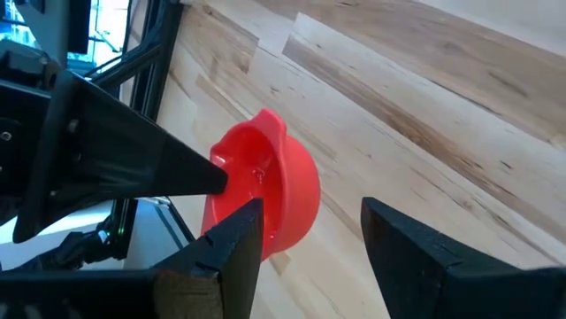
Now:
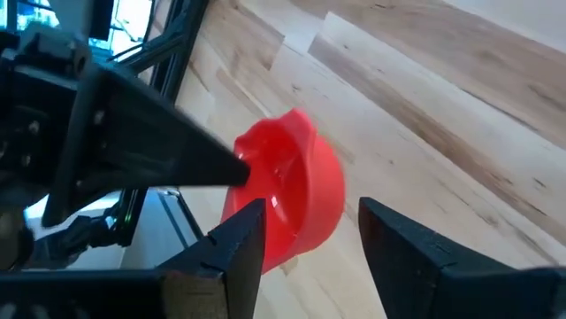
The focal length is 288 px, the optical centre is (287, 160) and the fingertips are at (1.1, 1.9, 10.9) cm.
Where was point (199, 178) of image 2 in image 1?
[178, 186]
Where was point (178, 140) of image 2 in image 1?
[153, 148]
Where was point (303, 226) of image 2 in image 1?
[281, 224]
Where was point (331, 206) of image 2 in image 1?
[307, 203]
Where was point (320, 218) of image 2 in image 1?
[297, 215]
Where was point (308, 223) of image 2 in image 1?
[284, 221]
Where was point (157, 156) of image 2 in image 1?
[133, 165]
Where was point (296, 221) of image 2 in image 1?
[275, 219]
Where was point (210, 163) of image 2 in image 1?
[186, 170]
